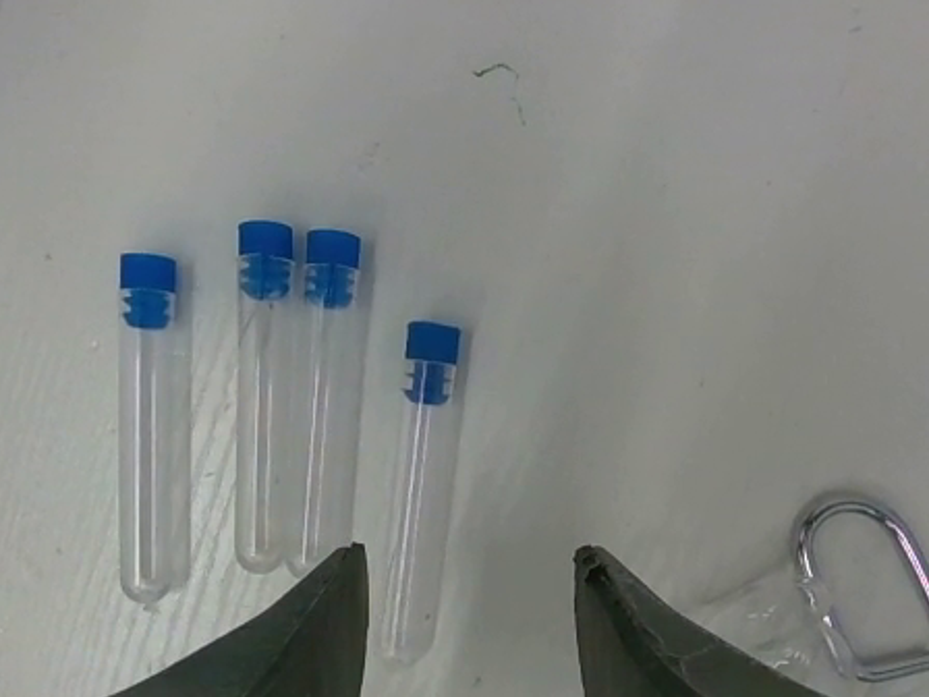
The blue-capped tube at (428, 442) less wide than 3 cm?
Answer: Yes.
Give me the depth of the blue-capped tube at (428, 442).
Answer: ~20.2 cm.
Need the blue-capped tube at (428, 442)'s length.
Answer: ~8.5 cm.
